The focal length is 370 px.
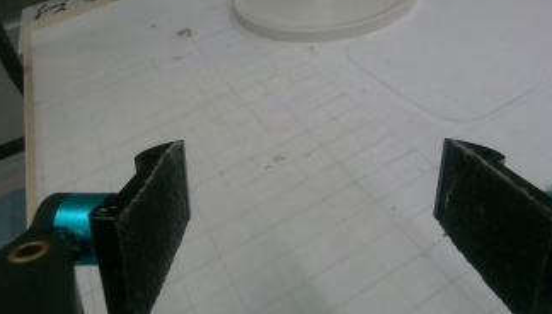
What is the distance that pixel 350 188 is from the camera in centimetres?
23.1

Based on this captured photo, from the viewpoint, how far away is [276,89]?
12.42 inches

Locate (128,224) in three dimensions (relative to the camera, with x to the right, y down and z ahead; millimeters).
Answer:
(-28, 13, 70)

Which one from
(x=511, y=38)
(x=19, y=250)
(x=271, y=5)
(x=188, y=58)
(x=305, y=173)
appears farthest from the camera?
(x=271, y=5)

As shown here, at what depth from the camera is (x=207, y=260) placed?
0.211 metres

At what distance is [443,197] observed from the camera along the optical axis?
0.337 feet

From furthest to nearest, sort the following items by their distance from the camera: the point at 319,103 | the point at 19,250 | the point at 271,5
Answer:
the point at 271,5, the point at 319,103, the point at 19,250

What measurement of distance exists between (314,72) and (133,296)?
280 millimetres

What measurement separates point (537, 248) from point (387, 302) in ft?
0.409

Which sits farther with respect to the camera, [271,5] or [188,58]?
[271,5]

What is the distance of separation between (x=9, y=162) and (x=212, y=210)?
54.92 inches

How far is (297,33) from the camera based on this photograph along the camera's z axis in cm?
36.1

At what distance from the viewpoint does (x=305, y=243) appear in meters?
0.209

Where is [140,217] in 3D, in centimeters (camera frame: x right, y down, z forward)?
(-2.7, 1.2, 7.5)

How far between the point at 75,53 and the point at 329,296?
40.0 cm

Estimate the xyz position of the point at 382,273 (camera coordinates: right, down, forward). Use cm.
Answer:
(5.4, 6.0, 19.0)

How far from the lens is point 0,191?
3.950ft

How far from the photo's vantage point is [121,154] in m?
0.287

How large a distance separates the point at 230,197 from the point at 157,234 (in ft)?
0.518

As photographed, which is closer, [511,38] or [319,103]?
[319,103]

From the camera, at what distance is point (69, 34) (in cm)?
46.4

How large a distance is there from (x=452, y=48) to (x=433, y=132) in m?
0.111

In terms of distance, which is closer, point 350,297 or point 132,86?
point 350,297
